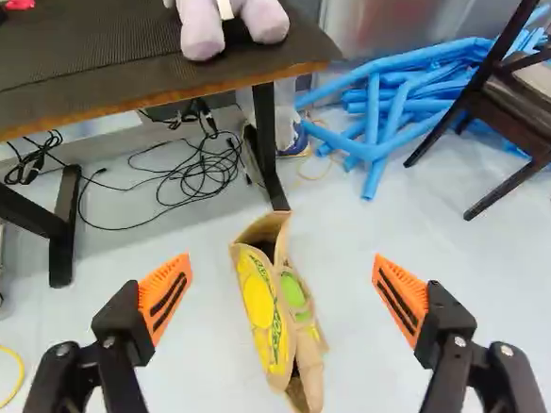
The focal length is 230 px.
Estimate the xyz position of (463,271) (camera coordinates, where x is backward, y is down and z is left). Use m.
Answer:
(-0.860, 0.256, -0.745)

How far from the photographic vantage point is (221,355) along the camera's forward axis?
73.1cm

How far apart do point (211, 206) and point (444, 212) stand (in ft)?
3.45

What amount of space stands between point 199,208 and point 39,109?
666mm

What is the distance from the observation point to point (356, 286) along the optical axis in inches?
32.98

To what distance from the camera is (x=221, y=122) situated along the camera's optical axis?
1.21 metres

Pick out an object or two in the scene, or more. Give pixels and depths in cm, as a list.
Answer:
- floor (208,383): 69.2 cm

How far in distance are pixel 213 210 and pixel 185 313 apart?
420 millimetres

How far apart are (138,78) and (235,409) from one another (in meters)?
0.89

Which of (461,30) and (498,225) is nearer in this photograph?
(498,225)

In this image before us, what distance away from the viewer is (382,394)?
0.67m

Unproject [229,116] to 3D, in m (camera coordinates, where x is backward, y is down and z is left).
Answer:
(-1.196, -0.472, 0.242)

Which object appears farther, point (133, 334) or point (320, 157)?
point (320, 157)

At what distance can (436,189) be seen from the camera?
41.46 inches

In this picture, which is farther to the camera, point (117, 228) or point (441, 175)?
point (441, 175)

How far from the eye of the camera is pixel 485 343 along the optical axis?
733 mm

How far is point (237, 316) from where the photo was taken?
0.79 m

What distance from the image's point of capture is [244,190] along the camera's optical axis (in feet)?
3.46
